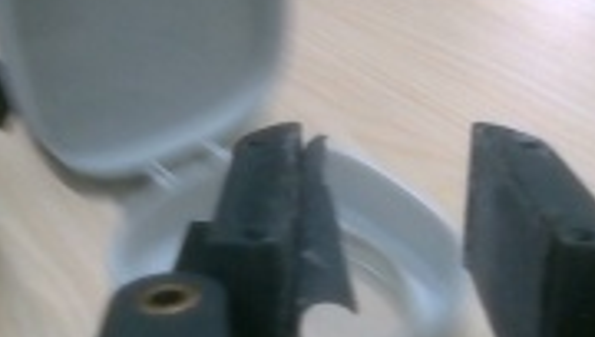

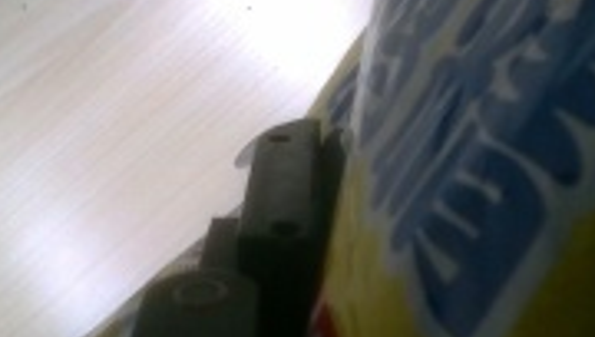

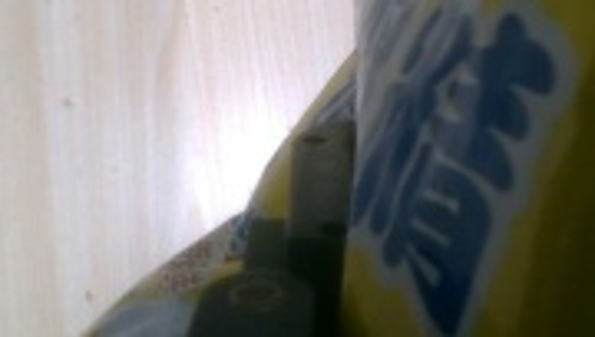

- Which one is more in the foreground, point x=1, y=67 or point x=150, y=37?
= point x=1, y=67
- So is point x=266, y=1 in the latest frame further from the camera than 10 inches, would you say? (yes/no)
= yes
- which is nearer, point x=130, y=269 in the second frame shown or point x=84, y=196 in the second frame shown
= point x=84, y=196 in the second frame shown
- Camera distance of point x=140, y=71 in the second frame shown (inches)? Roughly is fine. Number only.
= 12
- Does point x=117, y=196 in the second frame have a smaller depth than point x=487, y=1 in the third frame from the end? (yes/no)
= yes
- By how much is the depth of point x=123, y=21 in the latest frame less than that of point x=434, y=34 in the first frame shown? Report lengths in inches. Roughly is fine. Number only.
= 8
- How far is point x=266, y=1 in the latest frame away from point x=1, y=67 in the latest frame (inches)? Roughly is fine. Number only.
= 6
